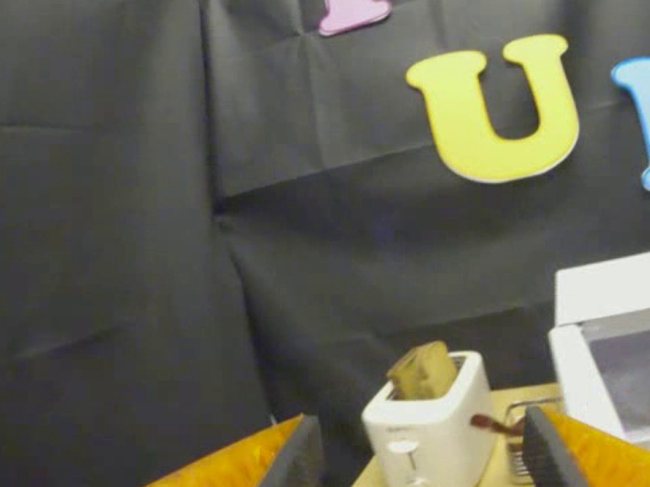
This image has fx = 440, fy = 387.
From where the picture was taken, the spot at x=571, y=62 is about 723 mm away.
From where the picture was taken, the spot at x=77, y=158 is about 719 mm away.
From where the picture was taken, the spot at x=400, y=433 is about 485 mm away.
